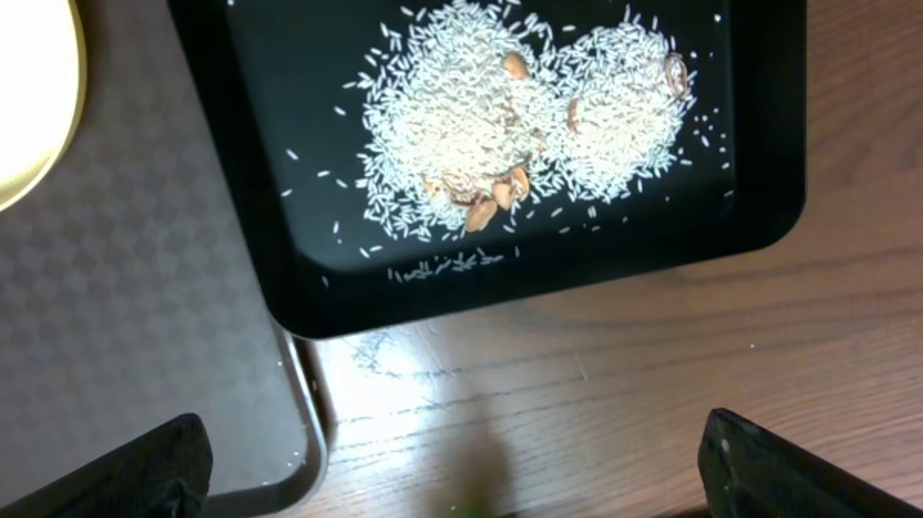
Looking through the wrist camera, the vertical separation between the gripper's forward line and the yellow plate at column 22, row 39 is 0.075m up.
Counting only the direction the gripper points, the yellow plate is ahead of the jaw tips by 0.191m.
The in-plane displacement between the gripper axis and the black tray at column 273, row 51 amounts to 0.087m left and 0.069m up.
Laterally, the yellow plate lies away from the gripper tips by 0.206m left.
The camera sees the black tray at column 273, row 51 at a depth of 0.249m.
